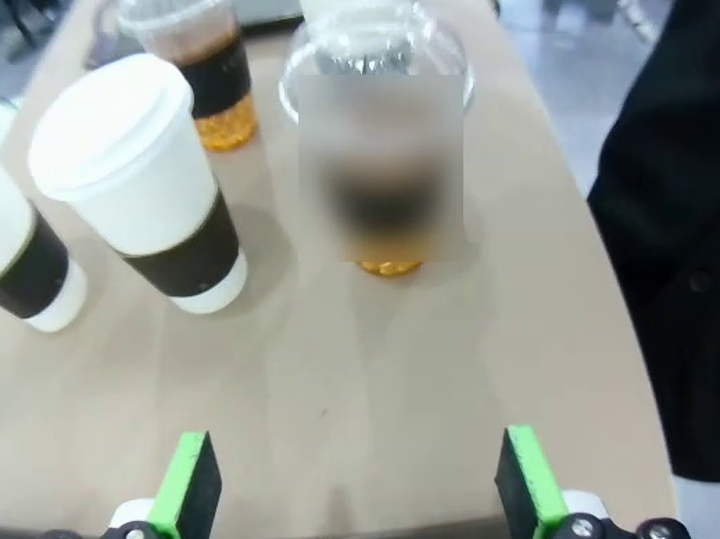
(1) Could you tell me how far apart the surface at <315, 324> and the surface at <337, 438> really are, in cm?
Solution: 7.7
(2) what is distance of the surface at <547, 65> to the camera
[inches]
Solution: 69.6
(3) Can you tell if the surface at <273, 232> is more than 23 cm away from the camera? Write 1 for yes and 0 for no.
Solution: 1
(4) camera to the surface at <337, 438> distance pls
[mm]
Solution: 286
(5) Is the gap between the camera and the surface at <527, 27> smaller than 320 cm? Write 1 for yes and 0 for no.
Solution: 1
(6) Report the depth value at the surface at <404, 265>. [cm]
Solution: 32.8
